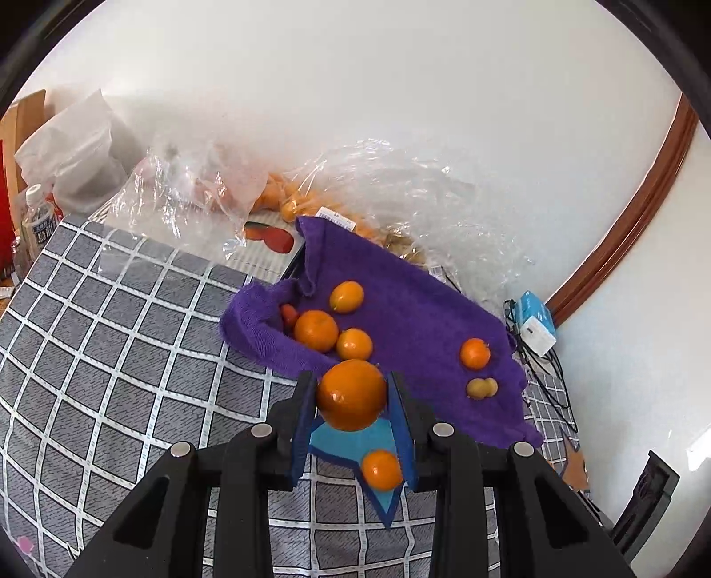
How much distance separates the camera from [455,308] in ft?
1.280

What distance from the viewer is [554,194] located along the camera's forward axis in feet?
1.356

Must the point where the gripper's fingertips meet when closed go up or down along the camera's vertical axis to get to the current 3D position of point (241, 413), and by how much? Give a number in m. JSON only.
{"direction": "down", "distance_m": 0.045}

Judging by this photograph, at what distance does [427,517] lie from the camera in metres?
0.184

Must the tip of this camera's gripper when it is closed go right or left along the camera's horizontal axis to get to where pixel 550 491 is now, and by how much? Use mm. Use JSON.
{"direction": "right", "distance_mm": 52}

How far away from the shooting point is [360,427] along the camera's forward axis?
0.368 feet

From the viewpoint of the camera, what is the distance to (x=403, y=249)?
0.402 m

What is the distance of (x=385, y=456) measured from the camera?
0.620ft

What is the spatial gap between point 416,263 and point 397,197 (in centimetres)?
11.3

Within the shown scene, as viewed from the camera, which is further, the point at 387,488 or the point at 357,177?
the point at 357,177

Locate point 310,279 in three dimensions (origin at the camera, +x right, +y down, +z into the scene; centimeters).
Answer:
(-4.3, -3.1, 28.6)

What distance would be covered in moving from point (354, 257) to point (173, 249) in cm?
22.1

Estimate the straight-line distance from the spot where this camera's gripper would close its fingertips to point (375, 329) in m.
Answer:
0.175

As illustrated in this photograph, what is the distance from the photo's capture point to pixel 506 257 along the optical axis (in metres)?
0.412

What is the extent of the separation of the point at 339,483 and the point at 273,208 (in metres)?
0.360

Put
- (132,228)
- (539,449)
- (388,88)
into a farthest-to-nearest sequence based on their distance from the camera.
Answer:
(388,88) > (539,449) > (132,228)

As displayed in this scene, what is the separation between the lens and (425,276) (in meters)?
0.376

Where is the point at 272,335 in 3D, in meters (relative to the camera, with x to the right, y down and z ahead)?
(-0.060, 0.020, 0.202)

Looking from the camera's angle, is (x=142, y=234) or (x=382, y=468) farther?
(x=142, y=234)

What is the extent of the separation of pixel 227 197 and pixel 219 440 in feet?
0.810

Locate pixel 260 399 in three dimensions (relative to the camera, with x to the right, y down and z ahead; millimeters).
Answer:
(-71, 72, 199)

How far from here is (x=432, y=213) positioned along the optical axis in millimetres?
421

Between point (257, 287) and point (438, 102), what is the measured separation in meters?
0.392

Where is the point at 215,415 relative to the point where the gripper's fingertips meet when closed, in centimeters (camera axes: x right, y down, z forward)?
(-9.8, 4.3, 4.1)

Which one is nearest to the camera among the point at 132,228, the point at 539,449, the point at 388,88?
the point at 132,228

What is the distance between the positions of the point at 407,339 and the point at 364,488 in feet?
0.588
